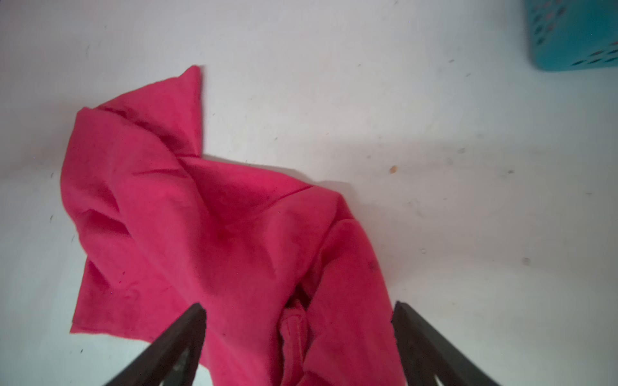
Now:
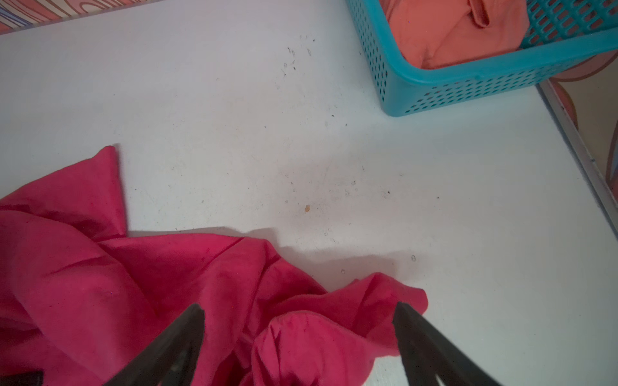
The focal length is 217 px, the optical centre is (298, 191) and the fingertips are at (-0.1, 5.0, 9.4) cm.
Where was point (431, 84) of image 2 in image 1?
out of view
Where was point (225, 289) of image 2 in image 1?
[292, 230]
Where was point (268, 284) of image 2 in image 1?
[336, 238]
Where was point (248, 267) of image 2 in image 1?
[317, 217]
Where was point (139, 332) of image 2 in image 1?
[205, 247]
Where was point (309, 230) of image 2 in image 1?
[390, 194]
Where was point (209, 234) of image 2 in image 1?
[278, 173]
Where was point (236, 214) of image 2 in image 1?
[309, 159]
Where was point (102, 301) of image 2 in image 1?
[176, 209]
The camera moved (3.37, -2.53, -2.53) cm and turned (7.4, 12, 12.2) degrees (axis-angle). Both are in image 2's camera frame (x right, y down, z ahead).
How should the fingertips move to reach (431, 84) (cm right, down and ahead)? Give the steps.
Match in image 1: out of view, so can't triangulate
Depth ≈ 17.9 cm
Right of the camera ≈ 11.1 cm
Down from the camera ≈ -8.4 cm
From the fingertips = (right, down, depth) - fingertips = (11.1, -8.4, 17.9) - (-0.1, 5.0, 9.4) = (11.2, -13.4, 8.5) cm
Would the fingertips close on that exact spot? no
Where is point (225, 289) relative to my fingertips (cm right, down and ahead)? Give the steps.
Match in image 1: (292, 230)
Lens distortion: small
Corrected for the turn = (292, 230) rotated by (-7.4, -12, -12.2) degrees = (257, 266)
Parallax in x = 257 - 225 = 32 px
Pixels from centre = 257 - 298 = -41 px
Depth = (focal length × move right - pixels from centre × move ahead) / parallax = (217 × 3.37 - (-41) × (-2.53)) / 32 = (731.29 - 103.73) / 32 = 627.56 / 32 = 19.6 cm
Right of the camera ≈ -6.6 cm
Down from the camera ≈ 8.3 cm
From the fingertips = (right, down, depth) - fingertips = (-6.6, 8.3, 19.6) - (-0.1, 5.0, 9.4) = (-6.5, 3.3, 10.2) cm
Would the fingertips close on that exact spot? no
